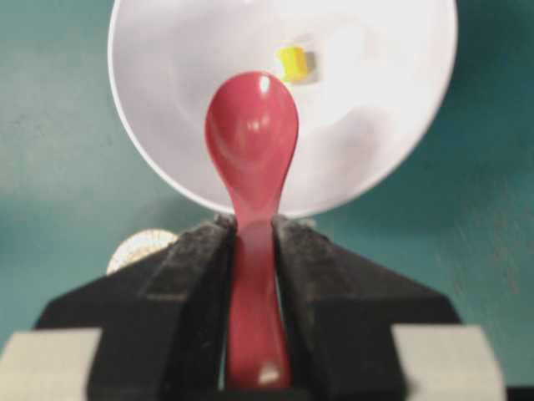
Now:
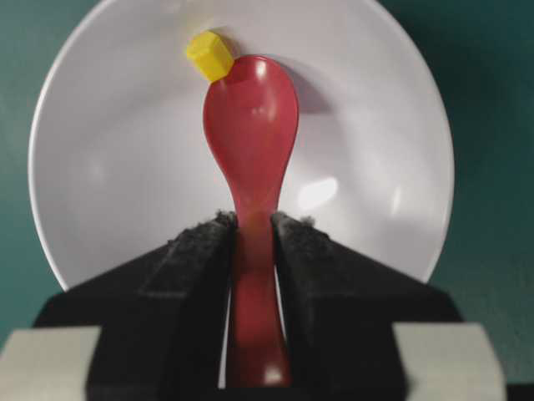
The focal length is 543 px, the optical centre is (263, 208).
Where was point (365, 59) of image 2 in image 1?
out of view
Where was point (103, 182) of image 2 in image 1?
[170, 61]
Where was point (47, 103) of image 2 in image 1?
out of view
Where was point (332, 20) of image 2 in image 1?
out of view
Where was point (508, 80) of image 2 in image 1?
out of view
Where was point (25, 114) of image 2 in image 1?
[102, 28]
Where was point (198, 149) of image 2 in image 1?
[249, 44]
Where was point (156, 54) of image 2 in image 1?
out of view
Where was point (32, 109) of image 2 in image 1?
[108, 23]
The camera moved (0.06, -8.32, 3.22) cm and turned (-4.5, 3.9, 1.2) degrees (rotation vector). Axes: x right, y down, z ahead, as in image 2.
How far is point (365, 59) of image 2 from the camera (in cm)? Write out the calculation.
Same point in image 1: out of view, so can't triangulate
Estimated depth: about 20.7 cm
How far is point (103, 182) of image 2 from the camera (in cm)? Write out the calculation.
Same point in image 1: (170, 61)
Lens distortion: small
Corrected for the turn = (170, 61) rotated by (4.5, -3.9, -1.2) degrees = (125, 14)
Shift in y = 14 - 182 = -168 px
Pixels from centre = 14 - 208 = -194 px
Depth = (focal length * move down - pixels from centre * move ahead) / shift = (543 * (-8.32) - (-194) * 3.22) / (-168) = (-4517.76 - (-624.68)) / (-168) = -3893.08 / (-168) = 23.2 cm
